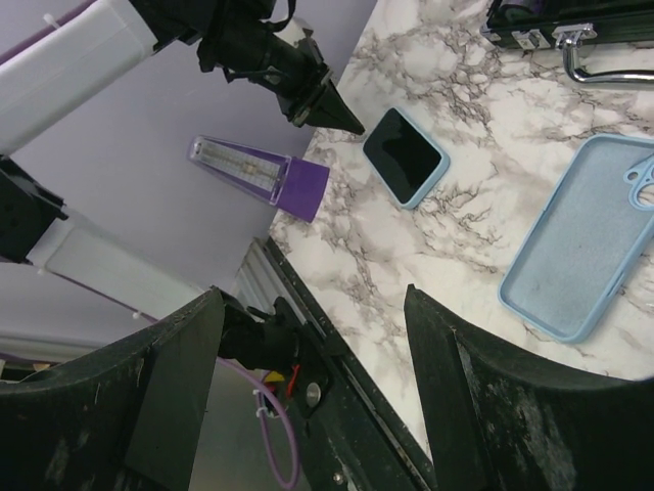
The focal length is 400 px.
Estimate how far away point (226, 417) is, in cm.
69.0
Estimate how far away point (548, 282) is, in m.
0.31
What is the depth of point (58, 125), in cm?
58.1
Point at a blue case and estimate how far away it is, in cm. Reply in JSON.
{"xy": [582, 248], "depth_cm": 29.4}
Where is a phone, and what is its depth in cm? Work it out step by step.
Position in the image: (410, 163)
Opposite edges: (382, 179), (424, 134)
Span in pixels = sqrt((424 - 382)**2 + (179 - 134)**2) = 62 px
Real span ~ 7.2 cm
Depth = focal length * real span / span in pixels = 400 * 7.2 / 62 = 46.5 cm
